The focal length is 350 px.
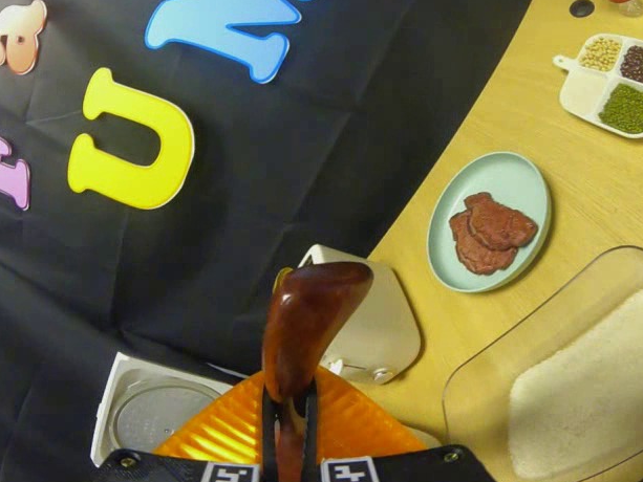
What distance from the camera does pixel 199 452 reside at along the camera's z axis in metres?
0.074

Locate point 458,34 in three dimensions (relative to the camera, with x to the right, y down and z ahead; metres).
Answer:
(0.283, -0.448, 0.498)

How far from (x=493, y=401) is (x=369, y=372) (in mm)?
184

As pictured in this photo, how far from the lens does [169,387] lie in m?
0.407

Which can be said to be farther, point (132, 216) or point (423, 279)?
point (132, 216)

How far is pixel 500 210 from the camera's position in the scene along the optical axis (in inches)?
16.06

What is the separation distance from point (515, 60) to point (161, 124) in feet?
2.324

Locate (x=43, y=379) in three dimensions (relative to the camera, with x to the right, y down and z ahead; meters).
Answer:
(-0.846, 0.519, 0.694)

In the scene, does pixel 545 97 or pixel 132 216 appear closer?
pixel 545 97

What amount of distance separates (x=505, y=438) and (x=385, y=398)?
246 millimetres

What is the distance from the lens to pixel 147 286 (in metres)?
0.824

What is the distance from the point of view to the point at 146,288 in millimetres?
828

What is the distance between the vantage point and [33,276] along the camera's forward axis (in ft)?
2.493

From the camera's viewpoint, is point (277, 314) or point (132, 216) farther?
point (132, 216)

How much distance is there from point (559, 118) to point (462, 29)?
317mm

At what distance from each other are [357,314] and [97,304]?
2.739ft

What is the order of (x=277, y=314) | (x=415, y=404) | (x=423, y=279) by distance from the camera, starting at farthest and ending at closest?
(x=423, y=279) > (x=415, y=404) > (x=277, y=314)

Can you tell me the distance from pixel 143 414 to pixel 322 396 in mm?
426

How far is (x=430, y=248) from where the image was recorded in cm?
50.5

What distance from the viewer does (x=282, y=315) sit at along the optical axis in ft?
0.308

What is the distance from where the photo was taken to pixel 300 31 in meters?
0.510

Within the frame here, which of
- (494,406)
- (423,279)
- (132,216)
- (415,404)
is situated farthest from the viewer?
(132,216)

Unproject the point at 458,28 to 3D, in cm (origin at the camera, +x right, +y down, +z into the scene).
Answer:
(28.3, -45.7, 49.0)
